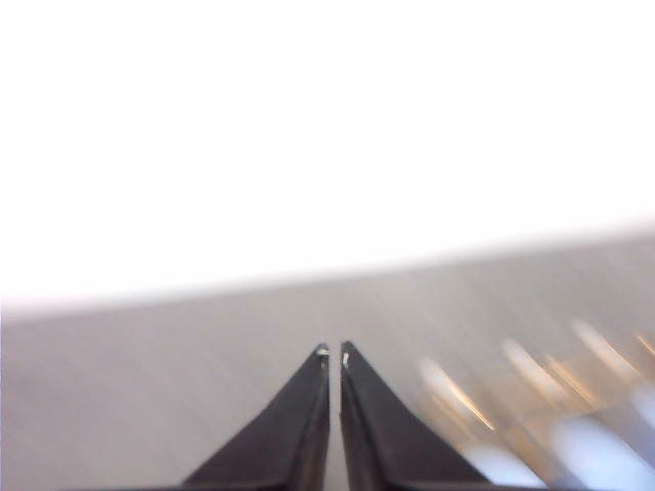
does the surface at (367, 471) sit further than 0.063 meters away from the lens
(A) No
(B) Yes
B
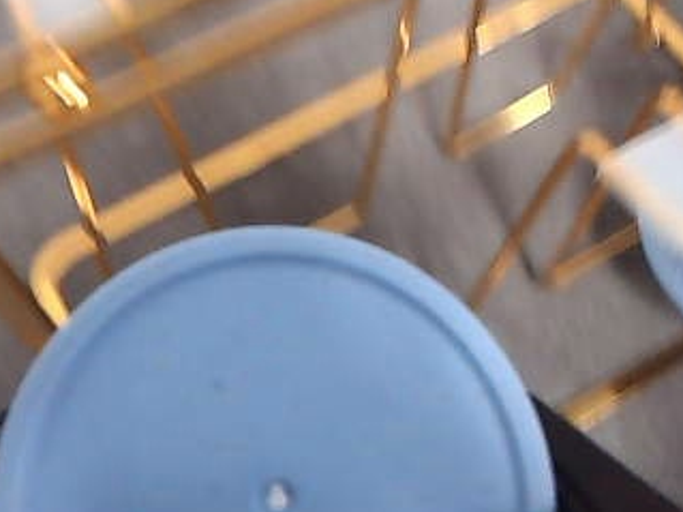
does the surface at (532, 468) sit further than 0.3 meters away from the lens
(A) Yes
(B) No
B
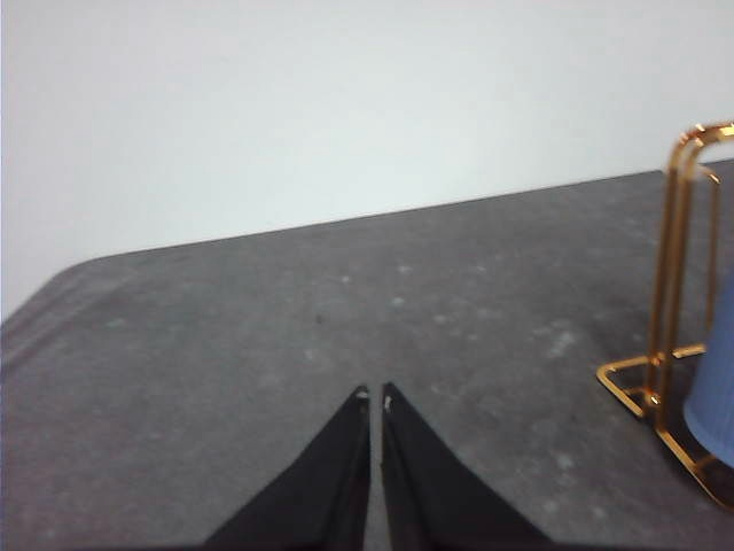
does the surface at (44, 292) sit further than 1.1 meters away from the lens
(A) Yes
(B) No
B
